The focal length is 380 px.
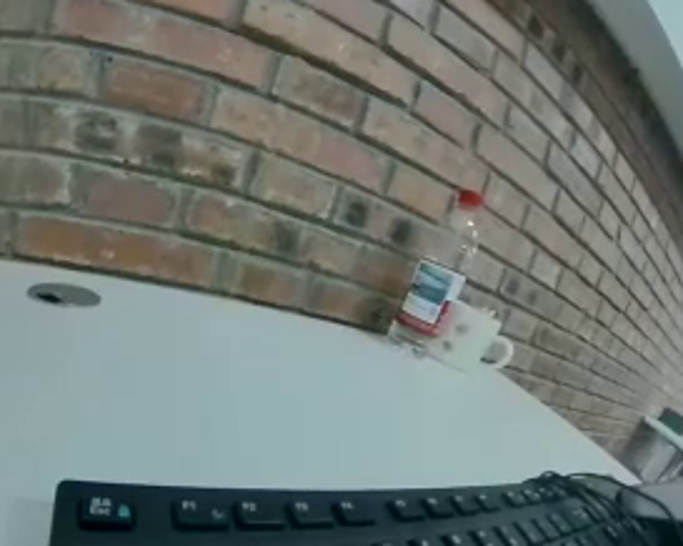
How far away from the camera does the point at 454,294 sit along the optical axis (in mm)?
509

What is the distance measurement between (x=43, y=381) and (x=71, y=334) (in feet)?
0.23

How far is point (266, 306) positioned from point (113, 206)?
21.7 centimetres

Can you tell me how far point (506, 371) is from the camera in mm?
783

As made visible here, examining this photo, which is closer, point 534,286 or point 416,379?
point 416,379

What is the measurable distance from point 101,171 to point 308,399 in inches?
12.15

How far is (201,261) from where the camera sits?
0.42 metres

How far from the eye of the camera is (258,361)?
29.8cm

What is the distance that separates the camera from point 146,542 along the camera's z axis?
7.4cm

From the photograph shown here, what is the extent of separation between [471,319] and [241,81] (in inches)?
16.22

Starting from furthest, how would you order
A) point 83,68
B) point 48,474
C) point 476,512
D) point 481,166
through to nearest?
point 481,166
point 83,68
point 476,512
point 48,474

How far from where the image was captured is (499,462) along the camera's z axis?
12.04 inches

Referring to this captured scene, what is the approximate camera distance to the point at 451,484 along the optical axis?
23.6 centimetres

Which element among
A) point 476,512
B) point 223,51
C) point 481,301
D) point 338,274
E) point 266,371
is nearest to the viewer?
point 476,512

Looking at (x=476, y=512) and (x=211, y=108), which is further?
(x=211, y=108)

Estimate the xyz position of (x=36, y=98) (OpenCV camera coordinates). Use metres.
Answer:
(-0.275, -0.196, 0.299)

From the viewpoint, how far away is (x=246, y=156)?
0.42 m

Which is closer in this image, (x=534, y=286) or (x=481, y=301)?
(x=481, y=301)

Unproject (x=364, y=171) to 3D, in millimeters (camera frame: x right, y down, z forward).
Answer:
(30, -126, 504)

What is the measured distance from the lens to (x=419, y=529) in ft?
0.40

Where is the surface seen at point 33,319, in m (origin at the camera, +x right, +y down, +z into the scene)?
(-0.218, 0.021, 0.215)

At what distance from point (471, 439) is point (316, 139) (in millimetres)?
358

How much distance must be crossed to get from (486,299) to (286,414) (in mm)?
535
